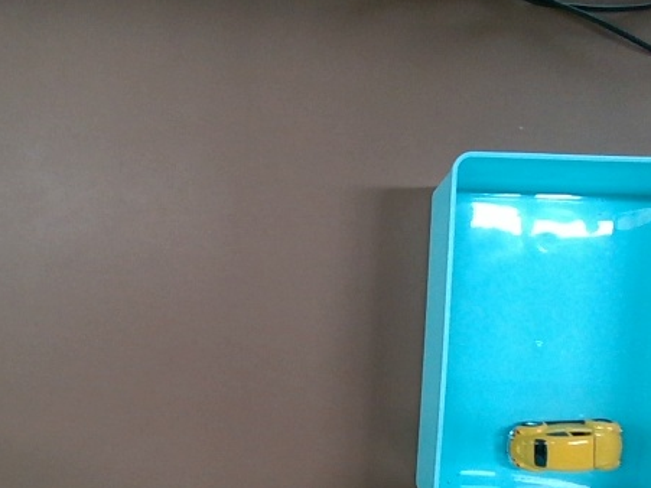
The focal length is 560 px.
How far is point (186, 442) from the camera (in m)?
0.56
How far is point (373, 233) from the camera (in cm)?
53.9
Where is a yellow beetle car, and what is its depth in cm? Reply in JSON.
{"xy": [565, 445], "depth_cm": 51.6}
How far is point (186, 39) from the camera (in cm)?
52.8
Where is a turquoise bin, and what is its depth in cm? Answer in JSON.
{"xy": [580, 272], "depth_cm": 53.7}
